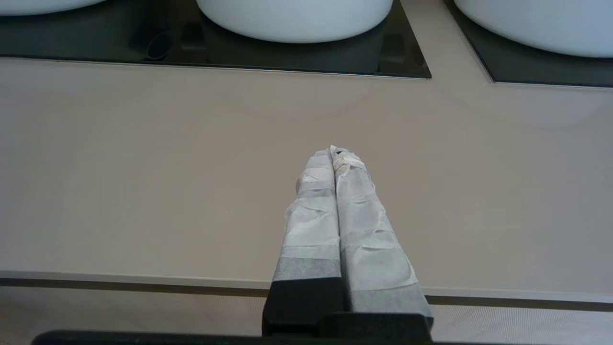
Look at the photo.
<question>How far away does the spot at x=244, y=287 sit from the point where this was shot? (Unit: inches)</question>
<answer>7.8 in</answer>
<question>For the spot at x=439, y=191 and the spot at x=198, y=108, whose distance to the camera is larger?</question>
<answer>the spot at x=198, y=108</answer>
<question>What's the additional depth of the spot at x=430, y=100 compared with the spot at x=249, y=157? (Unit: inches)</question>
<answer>2.3 in</answer>
